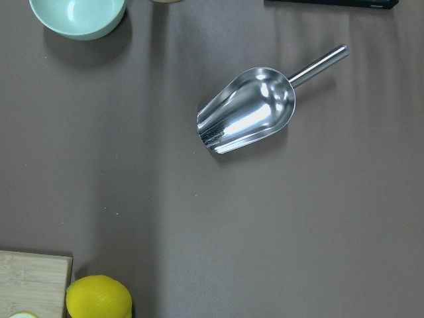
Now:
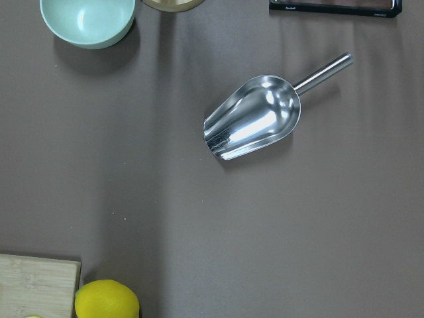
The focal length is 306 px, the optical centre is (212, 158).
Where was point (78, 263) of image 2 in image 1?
[69, 258]
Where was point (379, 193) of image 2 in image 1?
[374, 187]
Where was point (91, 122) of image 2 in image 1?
[82, 116]
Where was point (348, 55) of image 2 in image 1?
[344, 47]
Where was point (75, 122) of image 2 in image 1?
[65, 115]
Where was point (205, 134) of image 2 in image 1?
[199, 128]
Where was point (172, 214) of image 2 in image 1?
[165, 209]
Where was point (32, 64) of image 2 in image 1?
[21, 56]
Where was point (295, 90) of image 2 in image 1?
[289, 82]
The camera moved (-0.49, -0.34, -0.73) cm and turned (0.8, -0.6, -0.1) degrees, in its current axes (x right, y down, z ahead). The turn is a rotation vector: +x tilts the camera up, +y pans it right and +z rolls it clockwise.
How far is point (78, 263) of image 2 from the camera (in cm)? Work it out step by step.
In image 1: (69, 258)
Lens distortion: small
Corrected for the turn = (69, 258) rotated by (-0.8, 0.6, 0.1) degrees = (72, 262)
Shift in x = 72 − 78 = -6 px, too small to triangulate
Depth ≈ 43.9 cm
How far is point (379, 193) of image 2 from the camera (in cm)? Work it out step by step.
In image 1: (374, 187)
Lens distortion: small
Corrected for the turn = (374, 187) rotated by (-0.8, 0.6, 0.1) degrees = (378, 192)
Shift in x = 378 − 379 = -1 px, too small to triangulate
Depth ≈ 47.0 cm
